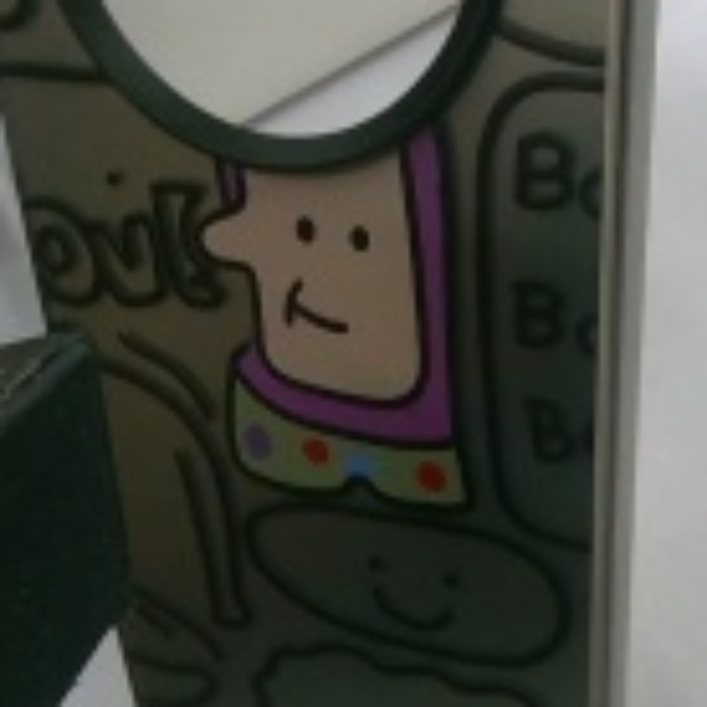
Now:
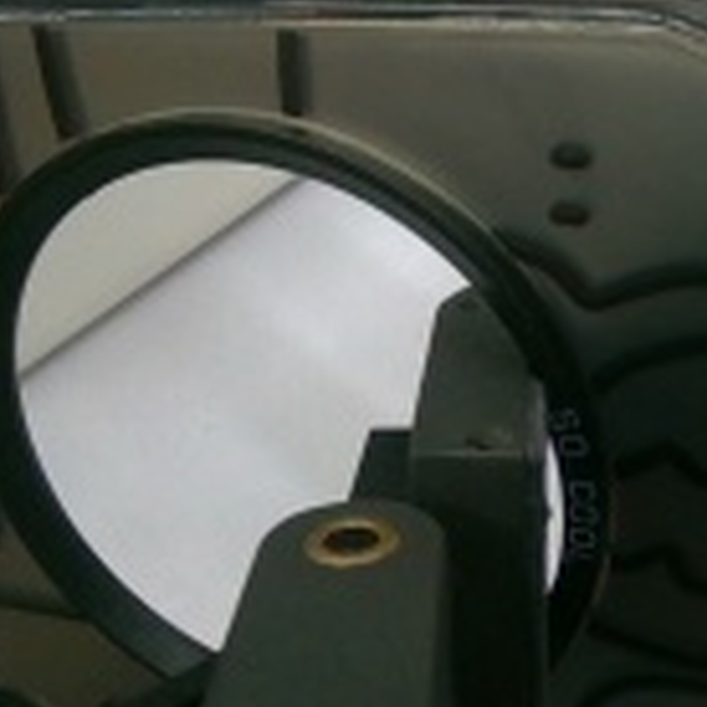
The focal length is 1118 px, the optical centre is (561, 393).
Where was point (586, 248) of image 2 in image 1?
moved
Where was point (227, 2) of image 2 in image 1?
out of view
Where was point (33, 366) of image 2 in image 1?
hidden
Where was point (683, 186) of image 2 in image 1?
moved
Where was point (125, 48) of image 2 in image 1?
out of view
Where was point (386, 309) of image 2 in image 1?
hidden
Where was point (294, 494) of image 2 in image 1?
hidden
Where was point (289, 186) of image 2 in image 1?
hidden
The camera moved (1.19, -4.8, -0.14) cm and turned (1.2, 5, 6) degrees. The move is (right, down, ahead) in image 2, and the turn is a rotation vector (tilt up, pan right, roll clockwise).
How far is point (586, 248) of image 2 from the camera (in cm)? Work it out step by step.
In image 1: it moved, so can't triangulate
Estimated depth ≈ 8.9 cm
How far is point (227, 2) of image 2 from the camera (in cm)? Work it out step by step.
In image 1: out of view, so can't triangulate
Estimated depth ≈ 8.7 cm
